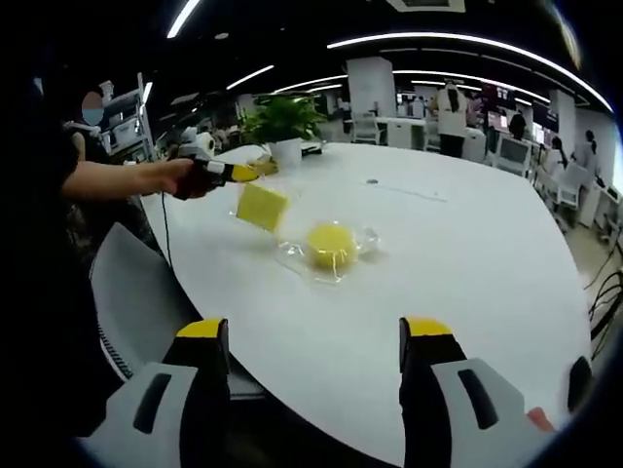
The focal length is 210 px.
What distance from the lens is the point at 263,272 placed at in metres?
0.352

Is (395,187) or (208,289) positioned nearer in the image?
(208,289)

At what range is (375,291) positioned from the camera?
11.25 inches

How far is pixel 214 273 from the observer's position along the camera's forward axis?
1.189ft

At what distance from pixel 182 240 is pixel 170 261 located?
3.70 inches

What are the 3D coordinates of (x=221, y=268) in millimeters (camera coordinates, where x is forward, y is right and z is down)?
(373, -180, 75)

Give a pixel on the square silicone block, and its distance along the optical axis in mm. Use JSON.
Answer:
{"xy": [261, 207], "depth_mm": 365}

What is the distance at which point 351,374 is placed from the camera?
0.614 ft

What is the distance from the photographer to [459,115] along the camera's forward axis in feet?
5.641

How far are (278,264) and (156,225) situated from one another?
1.916ft

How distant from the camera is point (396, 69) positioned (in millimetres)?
4175

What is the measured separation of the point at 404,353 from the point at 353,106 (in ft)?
18.943

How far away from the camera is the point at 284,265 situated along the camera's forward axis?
361mm

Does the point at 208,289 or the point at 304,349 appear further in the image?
the point at 208,289

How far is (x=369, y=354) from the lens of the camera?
205 millimetres

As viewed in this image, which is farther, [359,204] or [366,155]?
[366,155]

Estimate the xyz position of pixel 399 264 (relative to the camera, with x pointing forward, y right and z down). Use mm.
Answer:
(322, 146, 58)

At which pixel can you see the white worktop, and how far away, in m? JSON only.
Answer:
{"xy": [458, 263], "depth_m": 0.293}

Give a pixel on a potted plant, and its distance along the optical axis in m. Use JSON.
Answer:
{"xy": [282, 122], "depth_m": 0.760}

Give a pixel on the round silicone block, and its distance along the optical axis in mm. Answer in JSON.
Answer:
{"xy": [331, 243], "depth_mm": 336}

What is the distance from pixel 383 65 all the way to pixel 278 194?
5.747 m
